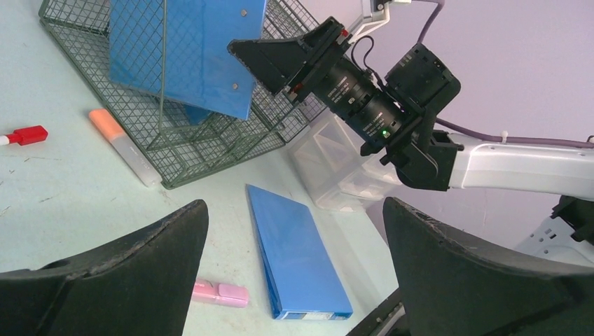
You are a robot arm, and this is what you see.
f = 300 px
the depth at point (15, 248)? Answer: ~24.3 centimetres
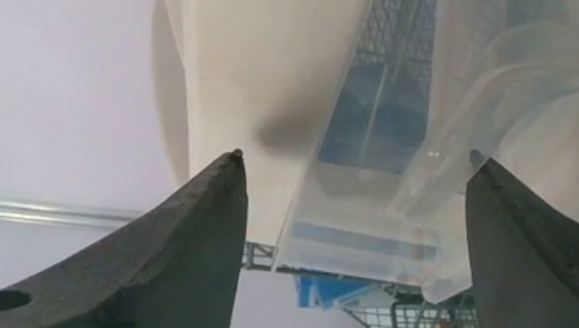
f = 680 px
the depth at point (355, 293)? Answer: ~54.1 centimetres
